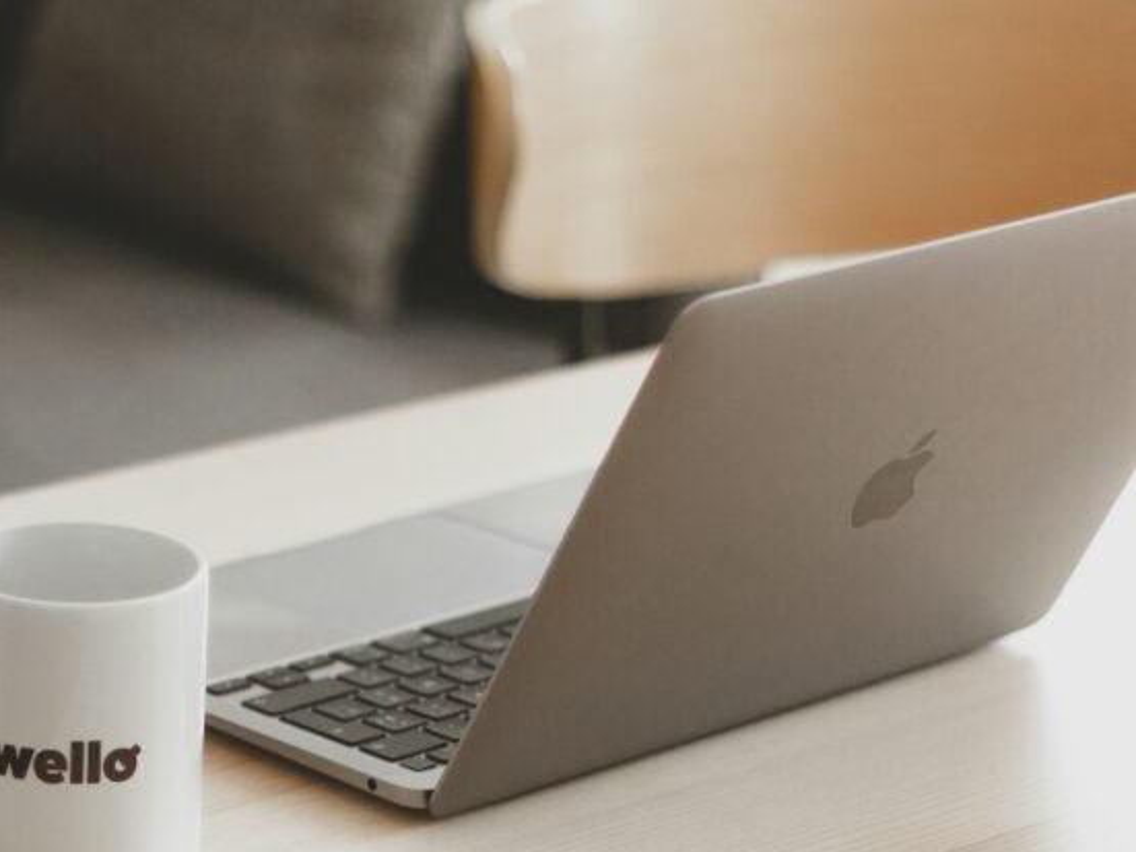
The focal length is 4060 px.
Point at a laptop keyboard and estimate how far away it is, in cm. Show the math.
Location: (386, 687)
Endpoints: (209, 692), (497, 667)
Size in pixels = sqrt((497 - 209)^2 + (692 - 667)^2) = 289 px
Real size: about 10.1 cm
Depth = focal length * real size / size in pixels = 4060 * 10.1 / 289 = 141.9 cm
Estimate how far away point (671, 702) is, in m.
1.384
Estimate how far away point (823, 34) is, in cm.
225.2
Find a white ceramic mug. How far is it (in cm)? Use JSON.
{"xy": [54, 710], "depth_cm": 126.6}
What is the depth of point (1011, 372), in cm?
135.9
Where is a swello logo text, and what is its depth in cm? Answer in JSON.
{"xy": [56, 762], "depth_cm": 127.1}
